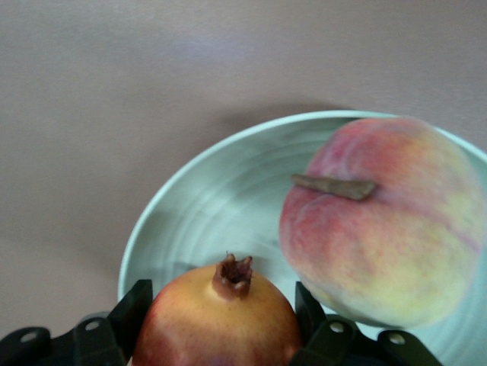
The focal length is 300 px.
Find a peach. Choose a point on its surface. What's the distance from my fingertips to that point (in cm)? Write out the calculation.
Where the fingertips would meet: at (226, 291), depth ≈ 16.4 cm
Peach: at (380, 229), depth ≈ 9.6 cm
Ahead = object depth − fingertip depth = 9.6 − 16.4 = -6.8 cm
Right of the fingertips ≈ 5.5 cm
Down from the fingertips ≈ -4.5 cm
Distance = √(ahead² + right² + down²) = √((-6.8)² + 5.5² + (-4.5)²) = 9.8 cm
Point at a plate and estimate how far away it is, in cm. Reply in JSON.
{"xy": [221, 197], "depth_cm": 16.3}
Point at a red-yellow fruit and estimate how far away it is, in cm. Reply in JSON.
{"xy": [221, 321], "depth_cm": 10.8}
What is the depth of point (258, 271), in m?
0.173
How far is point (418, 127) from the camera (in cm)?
11.1
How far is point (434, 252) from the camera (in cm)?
9.4
